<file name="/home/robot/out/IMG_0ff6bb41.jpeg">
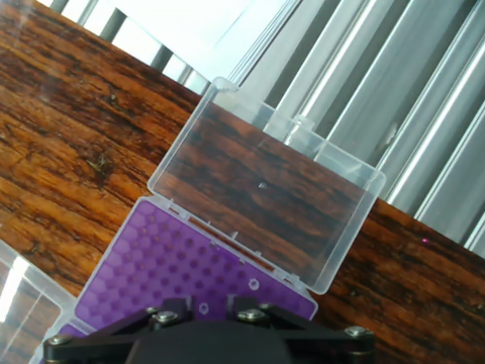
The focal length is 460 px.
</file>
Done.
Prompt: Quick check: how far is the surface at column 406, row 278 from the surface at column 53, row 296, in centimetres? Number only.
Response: 23.7

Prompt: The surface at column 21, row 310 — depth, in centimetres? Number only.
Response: 30.6

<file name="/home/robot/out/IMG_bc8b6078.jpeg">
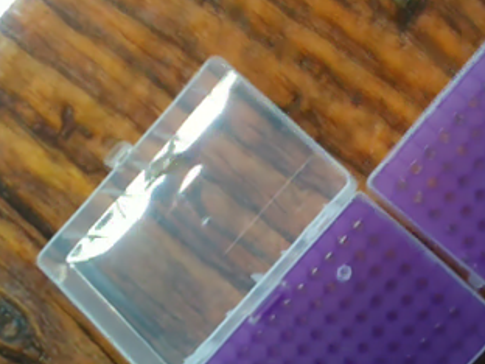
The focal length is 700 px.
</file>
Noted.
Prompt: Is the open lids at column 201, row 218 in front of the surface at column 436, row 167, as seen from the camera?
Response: No.

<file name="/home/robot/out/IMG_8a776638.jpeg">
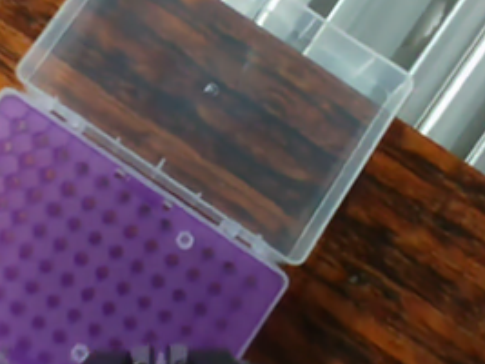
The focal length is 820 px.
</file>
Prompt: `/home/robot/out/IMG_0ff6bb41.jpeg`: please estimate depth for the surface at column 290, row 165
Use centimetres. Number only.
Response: 31.1

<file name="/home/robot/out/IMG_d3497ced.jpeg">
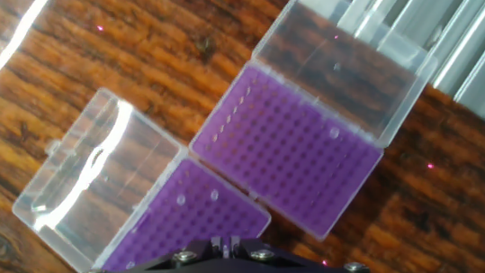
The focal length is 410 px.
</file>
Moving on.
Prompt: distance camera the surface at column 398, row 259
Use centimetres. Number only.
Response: 35.0

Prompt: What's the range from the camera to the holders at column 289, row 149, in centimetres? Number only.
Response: 30.4

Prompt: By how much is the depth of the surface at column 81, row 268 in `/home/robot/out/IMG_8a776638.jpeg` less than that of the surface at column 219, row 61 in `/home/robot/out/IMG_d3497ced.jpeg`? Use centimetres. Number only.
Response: 6.1

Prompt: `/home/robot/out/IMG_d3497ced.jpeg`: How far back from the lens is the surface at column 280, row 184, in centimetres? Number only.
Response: 30.4

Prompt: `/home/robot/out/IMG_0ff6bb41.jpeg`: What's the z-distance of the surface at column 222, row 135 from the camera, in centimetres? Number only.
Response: 30.9

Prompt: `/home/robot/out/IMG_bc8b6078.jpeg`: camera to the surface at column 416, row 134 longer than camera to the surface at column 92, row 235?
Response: No.

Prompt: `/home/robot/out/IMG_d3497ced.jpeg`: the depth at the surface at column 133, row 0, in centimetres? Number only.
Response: 34.7

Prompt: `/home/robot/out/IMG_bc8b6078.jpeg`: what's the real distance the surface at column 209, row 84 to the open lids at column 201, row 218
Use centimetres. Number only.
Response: 6.3

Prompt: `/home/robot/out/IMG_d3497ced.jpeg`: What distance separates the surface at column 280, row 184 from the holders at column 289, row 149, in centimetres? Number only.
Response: 2.6

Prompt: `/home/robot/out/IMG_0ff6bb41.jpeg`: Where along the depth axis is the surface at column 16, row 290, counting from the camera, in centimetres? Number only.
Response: 30.6

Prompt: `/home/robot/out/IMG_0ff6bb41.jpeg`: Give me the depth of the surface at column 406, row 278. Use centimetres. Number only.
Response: 31.5

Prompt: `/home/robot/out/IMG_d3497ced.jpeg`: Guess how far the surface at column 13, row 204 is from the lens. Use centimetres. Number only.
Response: 34.7

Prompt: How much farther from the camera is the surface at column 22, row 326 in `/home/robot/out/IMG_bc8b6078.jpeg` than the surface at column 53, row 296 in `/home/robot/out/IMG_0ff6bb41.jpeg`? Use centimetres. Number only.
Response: 5.9

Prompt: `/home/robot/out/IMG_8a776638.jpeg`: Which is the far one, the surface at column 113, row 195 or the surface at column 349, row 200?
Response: surface at column 349, row 200

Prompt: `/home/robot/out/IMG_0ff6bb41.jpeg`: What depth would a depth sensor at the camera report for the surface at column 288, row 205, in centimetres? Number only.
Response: 31.1

